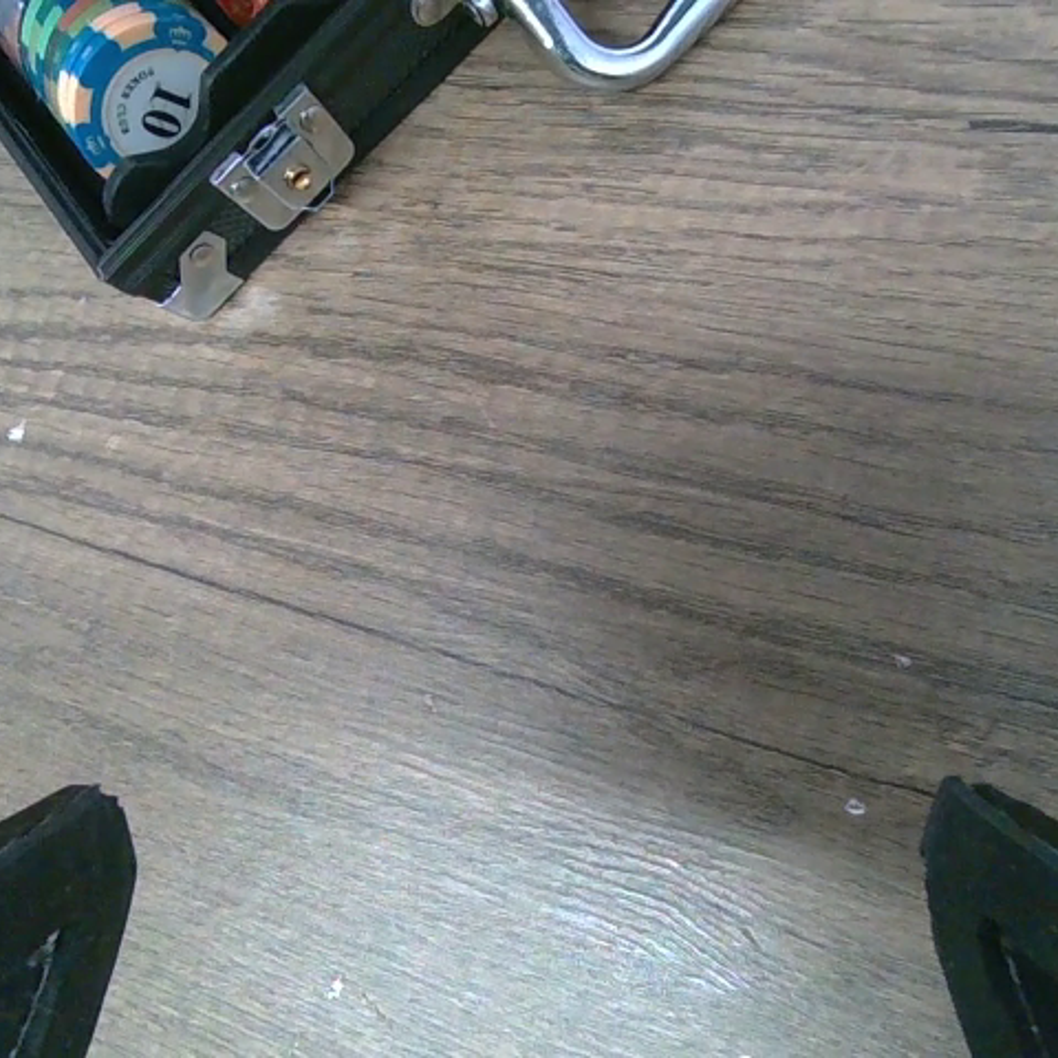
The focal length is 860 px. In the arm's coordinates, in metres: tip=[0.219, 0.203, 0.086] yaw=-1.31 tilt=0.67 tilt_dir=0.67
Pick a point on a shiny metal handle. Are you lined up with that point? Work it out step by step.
Shiny metal handle: pixel (576, 56)
Going straight down, the gripper lands at: (639, 770)
Error right in the picture ≈ -0.006 m
Error up in the picture ≈ 0.139 m
Picture right, in the arm's axes = (cos(yaw), sin(yaw)) = (cos(-1.31), sin(-1.31)) = (0.258, -0.966)
Picture up, in the arm's axes = (-sin(yaw), cos(yaw)) = (0.966, 0.258)
Move = error right × picture right + error up × picture up = -0.006 × (0.258, -0.966) + 0.139 × (0.966, 0.258) = (0.133, 0.042) m
New position = tip + move = (0.219, 0.203) + (0.133, 0.042) = (0.352, 0.245) m
Distance to move = √(0.133² + 0.042²) = 0.139 m
Lined up (within 0.02 m)? 0.139 ≥ 0.02, so no
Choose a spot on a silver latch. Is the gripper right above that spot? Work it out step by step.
Silver latch: pixel (292, 164)
Going straight down, the gripper lands at: (639, 770)
Error right in the picture ≈ -0.065 m
Error up in the picture ≈ 0.122 m
Picture right, in the arm's axes = (cos(yaw), sin(yaw)) = (cos(-1.31), sin(-1.31)) = (0.258, -0.966)
Picture up, in the arm's axes = (-sin(yaw), cos(yaw)) = (0.966, 0.258)
Move = error right × picture right + error up × picture up = -0.065 × (0.258, -0.966) + 0.122 × (0.966, 0.258) = (0.101, 0.094) m
New position = tip + move = (0.219, 0.203) + (0.101, 0.094) = (0.320, 0.297) m
Distance to move = √(0.101² + 0.094²) = 0.138 m
Lined up (within 0.02 m)? 0.138 ≥ 0.02, so no
